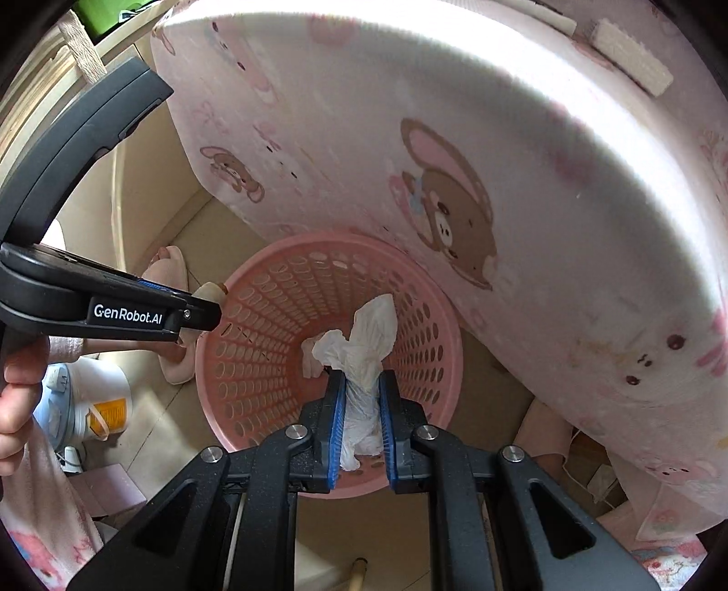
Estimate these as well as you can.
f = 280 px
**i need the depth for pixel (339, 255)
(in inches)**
11.0

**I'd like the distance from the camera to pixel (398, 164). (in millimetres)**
92

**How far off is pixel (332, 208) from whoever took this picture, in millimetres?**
252

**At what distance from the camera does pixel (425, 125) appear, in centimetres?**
6.4

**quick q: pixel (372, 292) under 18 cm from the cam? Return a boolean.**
False

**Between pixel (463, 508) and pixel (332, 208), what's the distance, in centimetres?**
25.2

